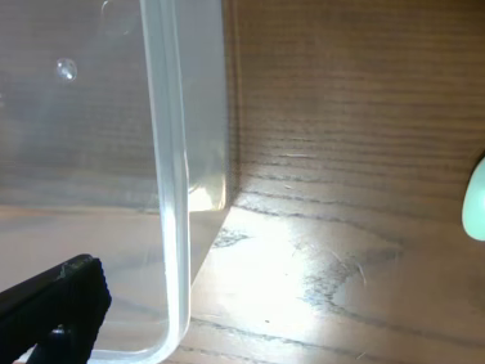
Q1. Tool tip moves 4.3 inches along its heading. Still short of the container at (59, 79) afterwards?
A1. Yes

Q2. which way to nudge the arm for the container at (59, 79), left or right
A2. Left

